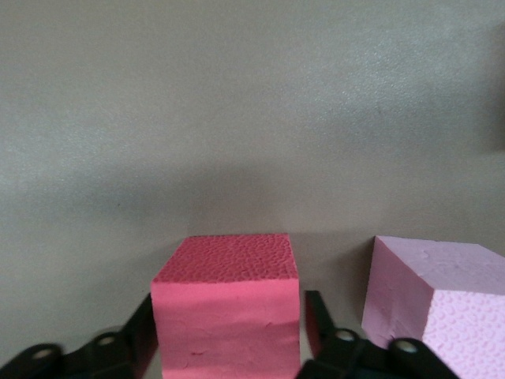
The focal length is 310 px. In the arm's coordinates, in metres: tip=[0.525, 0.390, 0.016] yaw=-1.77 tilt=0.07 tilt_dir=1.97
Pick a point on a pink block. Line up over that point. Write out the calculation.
Pink block: at (225, 296)
Going straight down, the gripper lands at: (234, 301)
Error right in the image ≈ 0.002 m
Error up in the image ≈ 0.025 m
Image right, in the arm's axes = (cos(yaw), sin(yaw)) = (cos(-1.77), sin(-1.77)) = (-0.198, -0.980)
Image up, in the arm's axes = (-sin(yaw), cos(yaw)) = (0.980, -0.198)
Move = error right · image right + error up · image up = 0.002 · (-0.198, -0.980) + 0.025 · (0.980, -0.198) = (0.024, -0.007) m
Goal = tip + move = (0.525, 0.390) + (0.024, -0.007) = (0.549, 0.383) m
Distance to move = √(0.024² + (-0.007)²) = 0.025 m
Lined up to begin with (within 0.02 m)? 0.025 ≥ 0.02, so no
